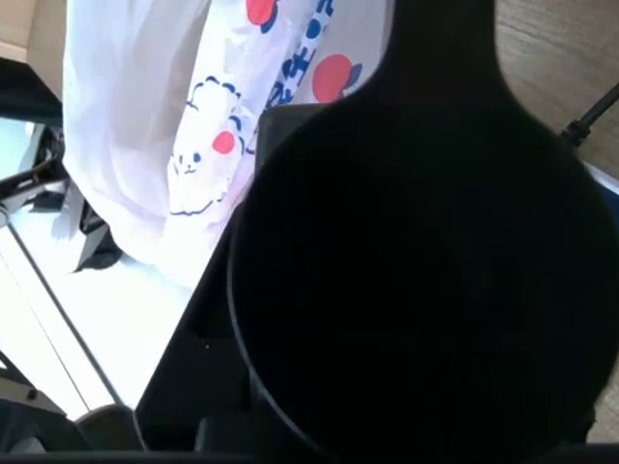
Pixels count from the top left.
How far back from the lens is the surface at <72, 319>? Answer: About 1.985 m.
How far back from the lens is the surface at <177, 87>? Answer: About 0.364 m.
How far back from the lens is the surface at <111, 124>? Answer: About 0.340 m.
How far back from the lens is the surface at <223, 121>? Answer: About 0.242 m.
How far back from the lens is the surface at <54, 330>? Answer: About 1.995 m.
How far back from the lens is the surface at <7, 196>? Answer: About 1.521 m.
